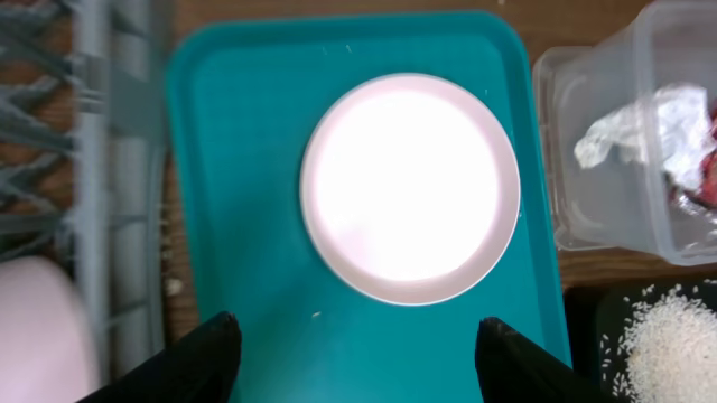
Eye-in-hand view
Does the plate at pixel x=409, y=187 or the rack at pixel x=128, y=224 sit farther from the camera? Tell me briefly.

The more distant is the plate.

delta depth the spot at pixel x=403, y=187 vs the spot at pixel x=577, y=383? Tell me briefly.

Approximately 0.245 metres.

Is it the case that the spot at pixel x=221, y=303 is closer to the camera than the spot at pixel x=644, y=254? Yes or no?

yes

